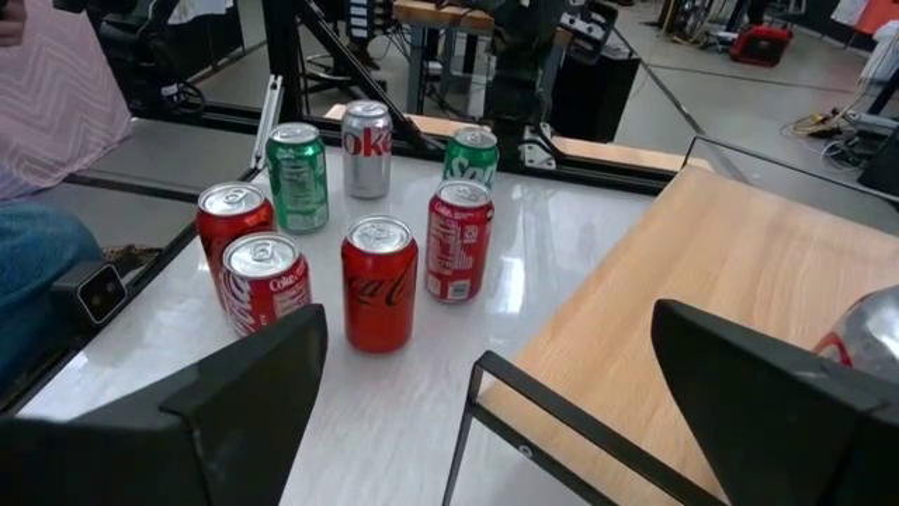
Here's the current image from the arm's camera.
**Does dragging the red aluminium cola can seen at (235, 211) leftward take it away from the middle of the image?**
yes

**To blur out the edge can seen at (295, 148) for privacy, which half of the image should I blur, right or left?**
left

